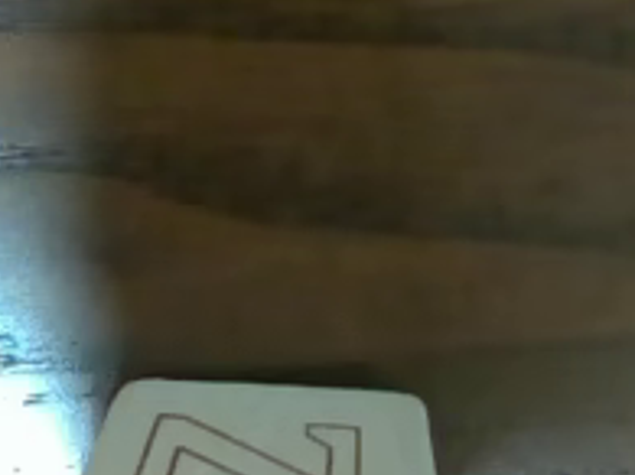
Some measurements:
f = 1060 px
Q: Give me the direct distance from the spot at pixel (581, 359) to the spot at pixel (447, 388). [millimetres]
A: 13 mm.
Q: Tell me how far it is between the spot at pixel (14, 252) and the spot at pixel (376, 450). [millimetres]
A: 39 mm.
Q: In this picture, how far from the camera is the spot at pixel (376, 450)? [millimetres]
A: 94 mm.
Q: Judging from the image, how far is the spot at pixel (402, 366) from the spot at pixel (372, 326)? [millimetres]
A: 5 mm.
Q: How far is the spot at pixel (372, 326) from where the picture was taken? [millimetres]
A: 104 mm.
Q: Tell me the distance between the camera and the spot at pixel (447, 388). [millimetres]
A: 106 mm.
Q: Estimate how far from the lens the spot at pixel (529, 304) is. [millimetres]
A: 104 mm.
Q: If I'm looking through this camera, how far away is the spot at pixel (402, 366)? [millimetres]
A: 106 mm.
